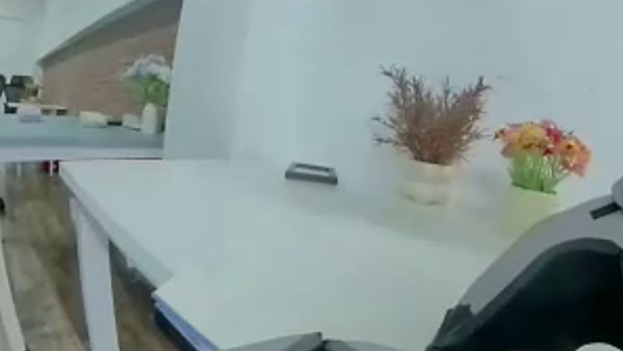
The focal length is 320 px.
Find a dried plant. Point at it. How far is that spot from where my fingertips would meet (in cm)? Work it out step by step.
Where the fingertips would meet: pixel (347, 323), depth ~ 11.0 cm
Dried plant: pixel (431, 122), depth ~ 59.6 cm
Forward = object depth - fingertip depth = 59.6 - 11.0 = 48.6 cm
Right of the fingertips ~ 19.7 cm
Down from the fingertips ~ -16.0 cm
Distance = sqrt(forward**2 + right**2 + down**2) = sqrt(48.6**2 + 19.7**2 + (-16.0)**2) = 54.8 cm
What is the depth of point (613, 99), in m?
0.472
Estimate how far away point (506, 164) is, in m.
0.606
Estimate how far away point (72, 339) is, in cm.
92.0
